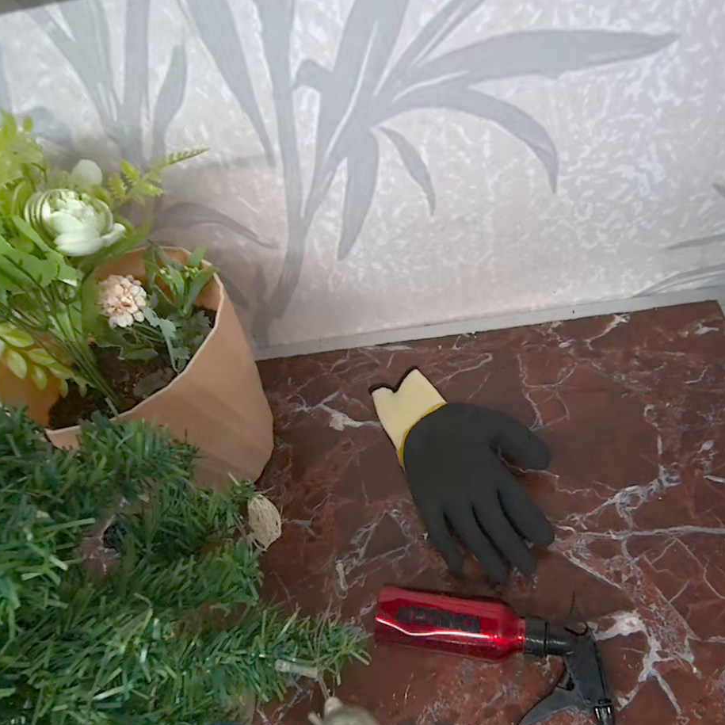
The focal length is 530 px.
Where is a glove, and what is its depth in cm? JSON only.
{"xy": [449, 437], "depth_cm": 52.8}
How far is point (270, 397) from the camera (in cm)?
63.2
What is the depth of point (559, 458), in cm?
53.3
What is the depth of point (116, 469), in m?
0.27
